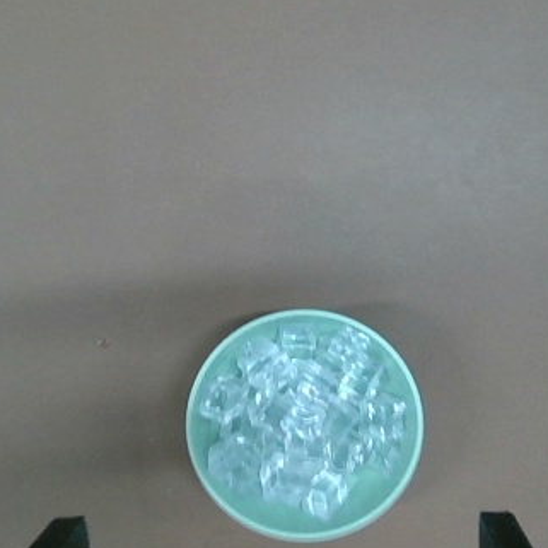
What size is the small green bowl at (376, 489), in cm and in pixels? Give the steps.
Physical span: about 13.5 cm
Opposite edges: (186, 425), (422, 425)
Apparent span = 422 - 186 = 236 px
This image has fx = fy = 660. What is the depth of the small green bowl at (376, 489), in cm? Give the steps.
Depth = focal length * physical span / apparent span = 660 * 13.5 / 236 = 37.8 cm
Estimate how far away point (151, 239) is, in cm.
41.3
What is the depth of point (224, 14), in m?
0.400
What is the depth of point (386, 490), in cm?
38.2
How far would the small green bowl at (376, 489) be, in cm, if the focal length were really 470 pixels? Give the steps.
Depth = focal length * physical span / apparent span = 470 * 13.5 / 236 = 26.9 cm
